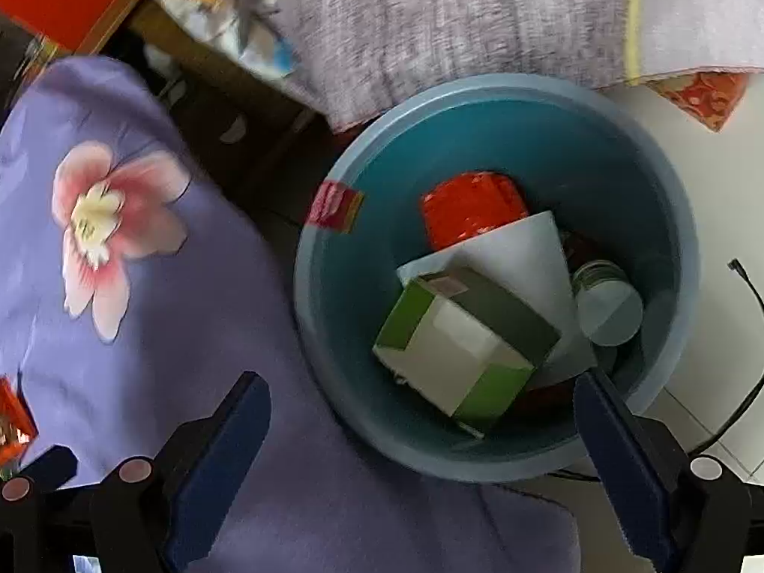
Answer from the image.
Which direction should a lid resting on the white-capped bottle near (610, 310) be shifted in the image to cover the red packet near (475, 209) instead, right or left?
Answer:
Left
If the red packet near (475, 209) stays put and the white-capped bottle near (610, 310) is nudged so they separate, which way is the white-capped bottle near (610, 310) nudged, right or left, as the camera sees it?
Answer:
Right
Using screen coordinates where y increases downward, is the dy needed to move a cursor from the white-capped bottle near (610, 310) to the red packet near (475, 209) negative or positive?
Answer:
Negative
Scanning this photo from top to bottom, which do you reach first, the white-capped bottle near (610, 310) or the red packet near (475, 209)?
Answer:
The red packet
